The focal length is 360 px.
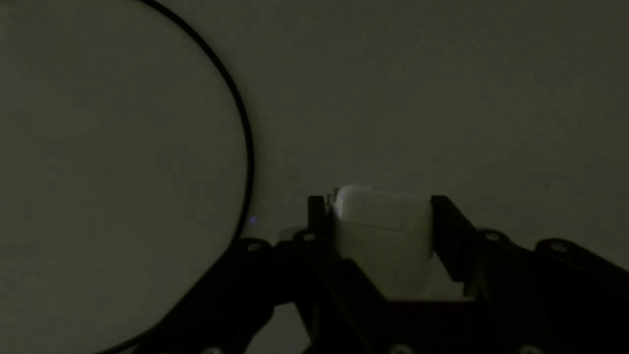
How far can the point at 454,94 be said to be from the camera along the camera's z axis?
0.672 feet

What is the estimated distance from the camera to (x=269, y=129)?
7.69 inches

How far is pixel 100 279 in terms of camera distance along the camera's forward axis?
0.594ft

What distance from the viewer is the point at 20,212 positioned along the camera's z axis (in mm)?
181

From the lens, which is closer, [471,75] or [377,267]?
[377,267]

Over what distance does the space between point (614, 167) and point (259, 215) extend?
203 millimetres

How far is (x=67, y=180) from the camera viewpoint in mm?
185

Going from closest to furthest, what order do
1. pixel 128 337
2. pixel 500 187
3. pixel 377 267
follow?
pixel 377 267, pixel 128 337, pixel 500 187

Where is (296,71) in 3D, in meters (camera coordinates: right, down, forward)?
(-0.011, -0.060, 0.200)

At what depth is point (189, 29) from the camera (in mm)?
196

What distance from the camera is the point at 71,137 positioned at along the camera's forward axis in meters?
0.187

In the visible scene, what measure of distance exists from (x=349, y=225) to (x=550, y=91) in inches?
6.05

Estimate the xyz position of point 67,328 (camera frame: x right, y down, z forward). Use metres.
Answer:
(-0.123, 0.074, 0.178)

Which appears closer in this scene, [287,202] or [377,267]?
[377,267]

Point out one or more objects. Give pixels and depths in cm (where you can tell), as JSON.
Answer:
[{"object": "cable", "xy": [249, 147]}, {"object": "plug block", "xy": [384, 245], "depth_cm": 14.8}]

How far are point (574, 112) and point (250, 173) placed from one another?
188 millimetres

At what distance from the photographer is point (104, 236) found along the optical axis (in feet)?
0.601

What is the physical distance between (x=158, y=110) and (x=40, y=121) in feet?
0.195
